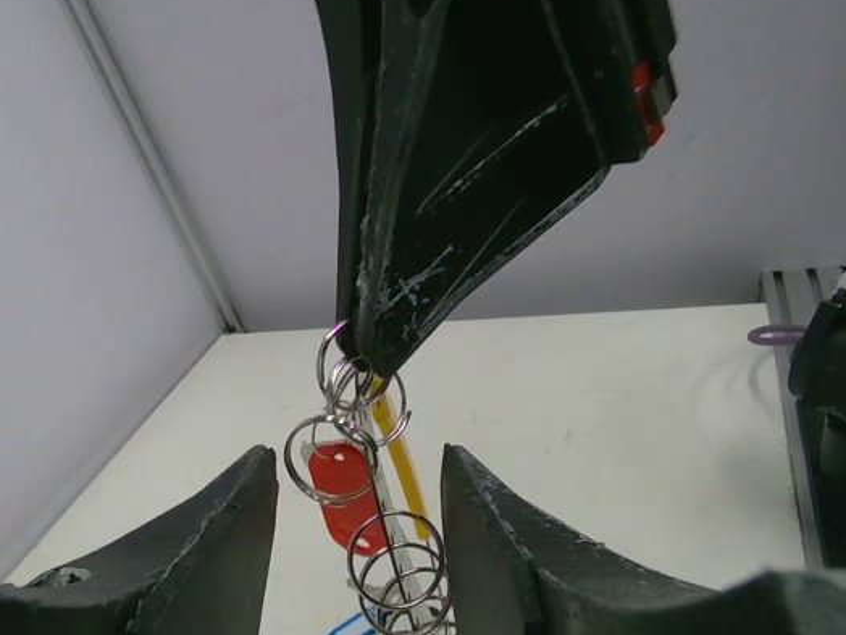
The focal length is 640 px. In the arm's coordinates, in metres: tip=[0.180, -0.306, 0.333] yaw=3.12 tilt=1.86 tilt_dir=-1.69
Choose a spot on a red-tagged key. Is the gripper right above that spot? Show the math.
Red-tagged key: pixel (339, 472)
Where the gripper would land: (361, 459)
Offset right in the picture ~ -0.005 m
Offset up in the picture ~ -0.002 m
Picture right, in the arm's axes = (cos(yaw), sin(yaw)) = (cos(3.12), sin(3.12)) = (-1.000, 0.022)
Picture up, in the arm's axes = (-sin(yaw), cos(yaw)) = (-0.022, -1.000)
Move = offset right * picture right + offset up * picture up = -0.005 * (-1.000, 0.022) + (-0.002) * (-0.022, -1.000) = (0.005, 0.002) m
Goal = tip + move = (0.180, -0.306) + (0.005, 0.002) = (0.185, -0.304) m
Length of the move = sqrt(0.005**2 + 0.002**2) = 0.005 m
Lined up (within 0.02 m)? 0.005 < 0.02, so yes
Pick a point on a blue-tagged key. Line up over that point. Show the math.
Blue-tagged key: pixel (354, 630)
Where the gripper would land: (361, 459)
Offset right in the picture ~ -0.104 m
Offset up in the picture ~ 0.181 m (measured in the arm's xy plane; from this camera angle, the point appears below the landing spot)
Picture right, in the arm's axes = (cos(yaw), sin(yaw)) = (cos(3.12), sin(3.12)) = (-1.000, 0.022)
Picture up, in the arm's axes = (-sin(yaw), cos(yaw)) = (-0.022, -1.000)
Move = offset right * picture right + offset up * picture up = -0.104 * (-1.000, 0.022) + 0.181 * (-0.022, -1.000) = (0.100, -0.183) m
Goal = tip + move = (0.180, -0.306) + (0.100, -0.183) = (0.280, -0.489) m
Length of the move = sqrt(0.100**2 + (-0.183)**2) = 0.209 m
Lined up to begin with (within 0.02 m)? 0.209 >= 0.02, so no
